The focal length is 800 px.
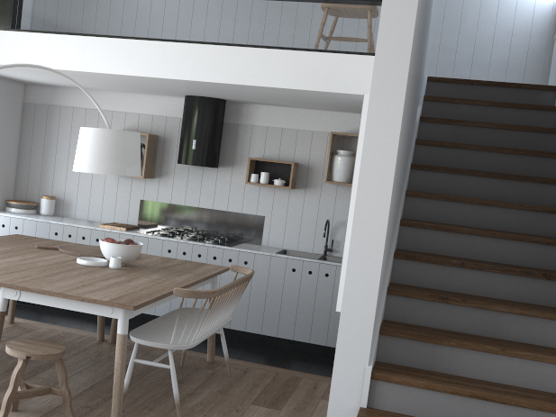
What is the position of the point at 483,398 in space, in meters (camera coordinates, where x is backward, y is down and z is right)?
(-4.12, 0.95, 1.02)

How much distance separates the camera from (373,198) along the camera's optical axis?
419 centimetres

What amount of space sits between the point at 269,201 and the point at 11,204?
2739 mm

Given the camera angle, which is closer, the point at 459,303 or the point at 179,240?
the point at 459,303

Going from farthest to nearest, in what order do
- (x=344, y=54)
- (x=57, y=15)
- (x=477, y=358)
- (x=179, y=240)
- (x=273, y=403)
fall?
(x=179, y=240) → (x=57, y=15) → (x=344, y=54) → (x=273, y=403) → (x=477, y=358)

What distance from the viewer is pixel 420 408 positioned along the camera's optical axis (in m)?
4.19

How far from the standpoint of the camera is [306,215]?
7.96m

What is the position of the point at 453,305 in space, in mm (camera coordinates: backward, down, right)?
(-4688, 555, 991)

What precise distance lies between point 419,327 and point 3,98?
17.6ft

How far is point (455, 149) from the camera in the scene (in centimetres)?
600

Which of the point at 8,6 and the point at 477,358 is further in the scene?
the point at 8,6

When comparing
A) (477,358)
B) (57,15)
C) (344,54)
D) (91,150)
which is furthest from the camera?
(57,15)

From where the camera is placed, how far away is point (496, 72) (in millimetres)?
7599

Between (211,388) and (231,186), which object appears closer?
(211,388)

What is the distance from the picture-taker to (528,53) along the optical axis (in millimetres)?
7545

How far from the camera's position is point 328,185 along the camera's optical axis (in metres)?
7.92

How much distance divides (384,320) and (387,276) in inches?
10.0

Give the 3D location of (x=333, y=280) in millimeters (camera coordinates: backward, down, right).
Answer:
(-7360, 657, 502)

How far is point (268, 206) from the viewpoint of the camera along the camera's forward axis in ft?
26.4

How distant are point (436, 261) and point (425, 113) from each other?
77.2 inches

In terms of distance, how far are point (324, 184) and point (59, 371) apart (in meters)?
4.19

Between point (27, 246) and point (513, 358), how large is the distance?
11.5 ft

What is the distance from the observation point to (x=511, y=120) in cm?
646
